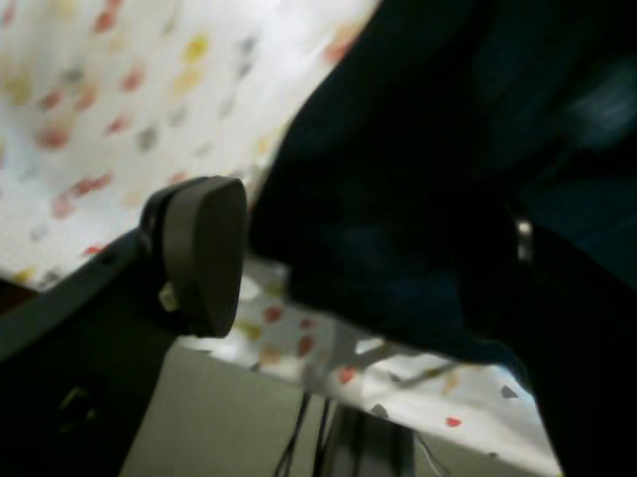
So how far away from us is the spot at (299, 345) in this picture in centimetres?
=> 19.0 centimeters.
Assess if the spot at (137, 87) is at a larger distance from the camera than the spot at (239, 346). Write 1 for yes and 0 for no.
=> 0
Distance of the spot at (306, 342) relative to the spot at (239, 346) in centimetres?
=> 3.7 centimeters.
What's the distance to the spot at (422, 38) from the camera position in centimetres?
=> 12.7 centimeters.
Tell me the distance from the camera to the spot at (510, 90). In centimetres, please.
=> 12.7 centimeters.
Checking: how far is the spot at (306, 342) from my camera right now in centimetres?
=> 18.9 centimeters.
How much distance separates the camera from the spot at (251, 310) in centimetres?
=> 18.9 centimeters.
